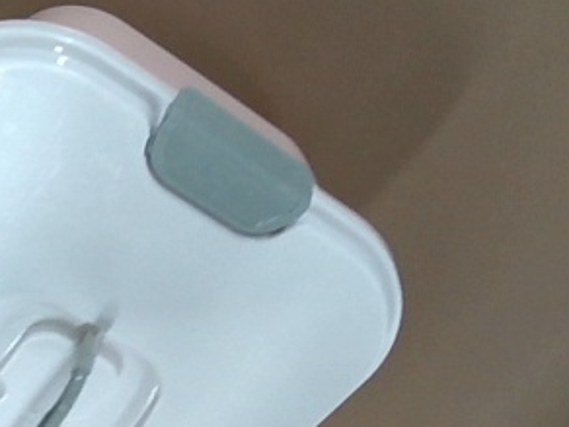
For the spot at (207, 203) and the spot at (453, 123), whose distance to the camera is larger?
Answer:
spot at (453, 123)
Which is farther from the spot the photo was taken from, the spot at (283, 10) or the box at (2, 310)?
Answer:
spot at (283, 10)
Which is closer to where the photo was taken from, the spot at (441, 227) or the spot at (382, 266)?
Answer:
spot at (382, 266)
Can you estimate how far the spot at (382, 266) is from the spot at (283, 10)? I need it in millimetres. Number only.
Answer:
166
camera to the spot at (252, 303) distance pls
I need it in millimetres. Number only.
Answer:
321
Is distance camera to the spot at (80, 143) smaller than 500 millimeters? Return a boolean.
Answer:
true
